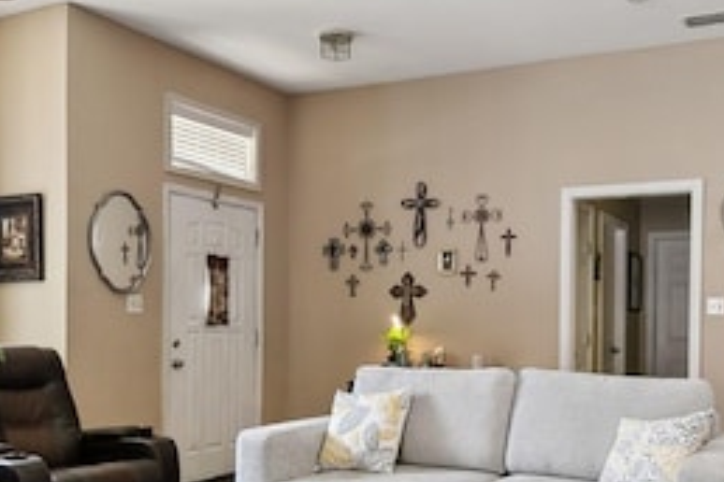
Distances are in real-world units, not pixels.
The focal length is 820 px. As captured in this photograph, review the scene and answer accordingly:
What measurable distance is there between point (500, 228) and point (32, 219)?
303 cm

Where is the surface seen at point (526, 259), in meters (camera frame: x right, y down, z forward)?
(1.20, 0.14, 5.80)

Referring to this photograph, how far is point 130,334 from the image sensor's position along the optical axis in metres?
5.45

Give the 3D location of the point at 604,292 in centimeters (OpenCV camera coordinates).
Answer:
(197, 42, 639)

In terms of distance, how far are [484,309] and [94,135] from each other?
2.80 m

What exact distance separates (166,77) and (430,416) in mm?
3181

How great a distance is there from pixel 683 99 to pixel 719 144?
397 mm

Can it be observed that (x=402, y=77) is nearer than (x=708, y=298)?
No

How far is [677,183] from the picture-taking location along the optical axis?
5.24 meters

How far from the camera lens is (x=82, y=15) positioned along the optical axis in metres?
5.25

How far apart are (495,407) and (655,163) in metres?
2.49

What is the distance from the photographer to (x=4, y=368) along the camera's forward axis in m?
4.31

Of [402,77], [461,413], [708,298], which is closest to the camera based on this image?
[461,413]

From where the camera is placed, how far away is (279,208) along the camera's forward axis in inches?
269

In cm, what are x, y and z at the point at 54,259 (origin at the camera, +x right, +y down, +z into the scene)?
(-176, 13, 510)

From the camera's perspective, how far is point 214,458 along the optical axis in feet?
19.8

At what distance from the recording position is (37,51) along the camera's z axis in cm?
529

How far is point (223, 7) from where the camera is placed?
510 cm

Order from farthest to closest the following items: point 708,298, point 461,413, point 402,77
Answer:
point 402,77
point 708,298
point 461,413

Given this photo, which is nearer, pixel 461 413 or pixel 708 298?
pixel 461 413

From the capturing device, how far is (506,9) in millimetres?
4940

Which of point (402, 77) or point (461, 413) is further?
point (402, 77)

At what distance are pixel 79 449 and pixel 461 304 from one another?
282 cm
